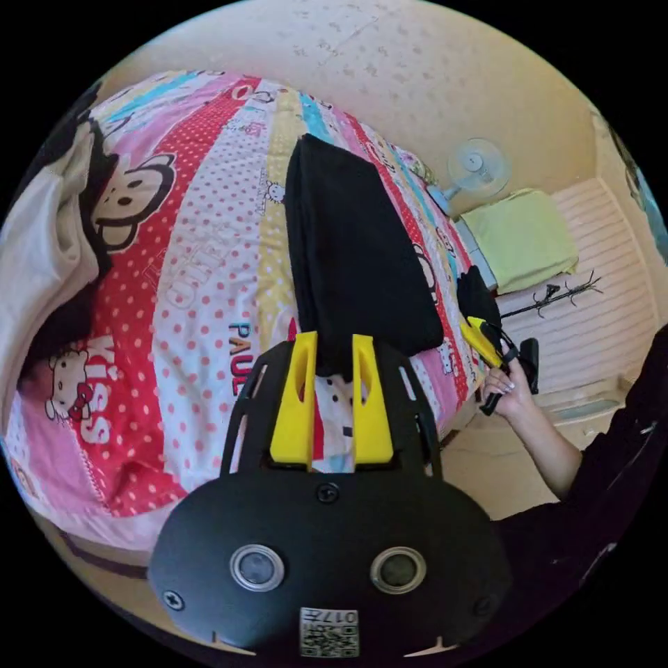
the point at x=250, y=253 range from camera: 0.21 m
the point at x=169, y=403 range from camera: 0.13 m
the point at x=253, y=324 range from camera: 0.20 m
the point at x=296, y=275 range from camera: 0.23 m
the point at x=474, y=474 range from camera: 0.90 m
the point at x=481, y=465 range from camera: 0.94 m
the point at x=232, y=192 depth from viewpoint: 0.21 m
